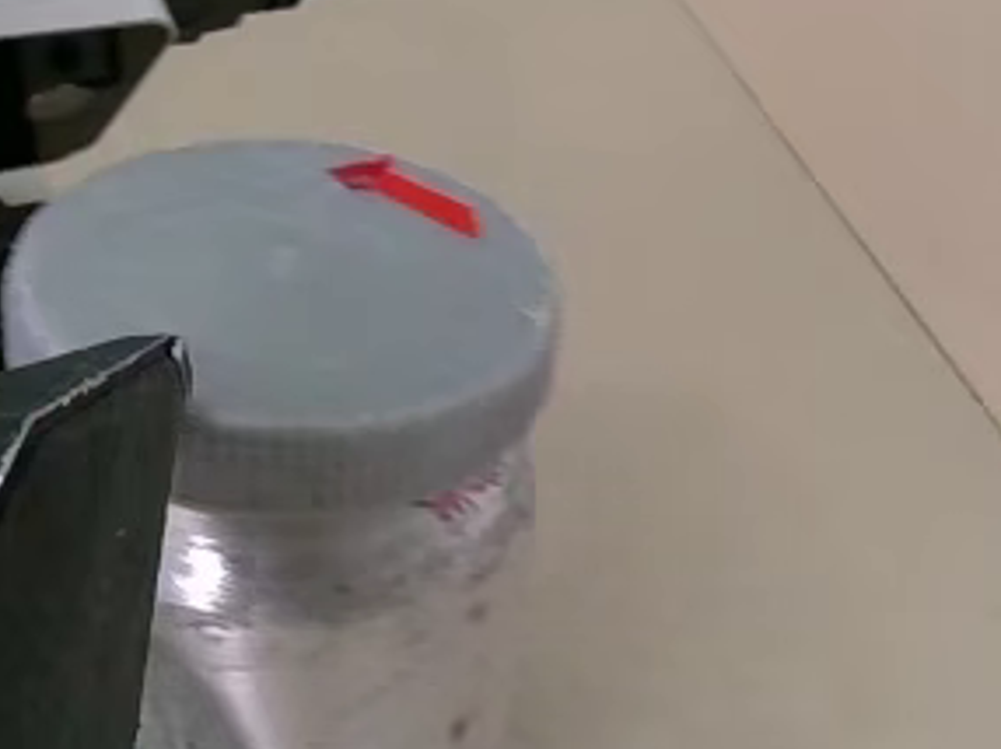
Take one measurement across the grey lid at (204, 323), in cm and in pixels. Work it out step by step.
Real span ≈ 5.0 cm
Edges: (5, 323), (554, 323)
Span in the image = 554 − 5 = 549 px
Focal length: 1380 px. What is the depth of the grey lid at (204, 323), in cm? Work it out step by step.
Depth = focal length × real span ÷ span in the image = 1380 × 5.0 ÷ 549 = 12.6 cm
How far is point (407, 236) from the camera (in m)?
0.14
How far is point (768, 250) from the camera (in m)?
0.43
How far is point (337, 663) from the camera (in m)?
0.13
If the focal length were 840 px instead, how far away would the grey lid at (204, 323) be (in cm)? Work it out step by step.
Depth = focal length × real span ÷ span in the image = 840 × 5.0 ÷ 549 = 7.7 cm
